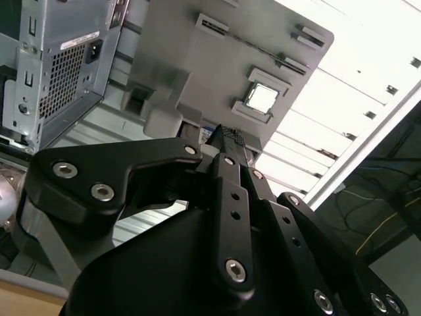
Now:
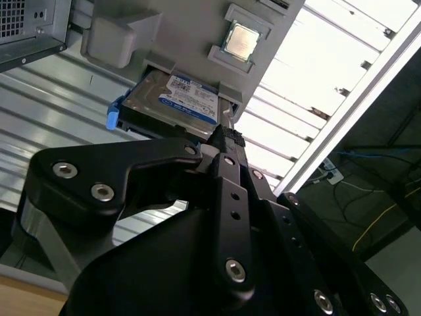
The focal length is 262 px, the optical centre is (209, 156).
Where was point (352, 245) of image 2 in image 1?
[355, 249]
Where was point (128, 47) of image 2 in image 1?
[177, 128]
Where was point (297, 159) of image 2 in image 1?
[307, 192]
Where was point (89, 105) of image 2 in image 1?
hidden
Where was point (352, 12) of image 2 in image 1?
[359, 71]
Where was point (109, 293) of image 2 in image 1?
on the gripper
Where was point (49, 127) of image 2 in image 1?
hidden
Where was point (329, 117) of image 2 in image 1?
[337, 157]
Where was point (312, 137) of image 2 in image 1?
[322, 174]
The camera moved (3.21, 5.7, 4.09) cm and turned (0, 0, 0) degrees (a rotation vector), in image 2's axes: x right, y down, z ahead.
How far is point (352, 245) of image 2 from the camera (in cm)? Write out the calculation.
Same point in image 1: (355, 249)
Lens distortion: small
With the camera's turn undone = (355, 249) rotated by (0, 0, 0) degrees = (355, 249)
Disparity in y = 249 - 245 = 4 px, too small to triangulate
Estimated depth ~ 167.1 cm
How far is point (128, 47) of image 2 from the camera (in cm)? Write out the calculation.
Same point in image 1: (177, 128)
Lens distortion: small
With the camera's turn undone = (177, 128) rotated by (0, 0, 0) degrees = (177, 128)
Disparity in y = 128 - 47 = 81 px
Pixels from centre = 128 - 156 = -28 px
Depth = (focal length * move down - pixels from centre * move ahead) / disparity = (262 * 5.7 - (-28) * 4.09) / 81 = (1493.4 - (-114.52)) / 81 = 1607.92 / 81 = 19.9 cm
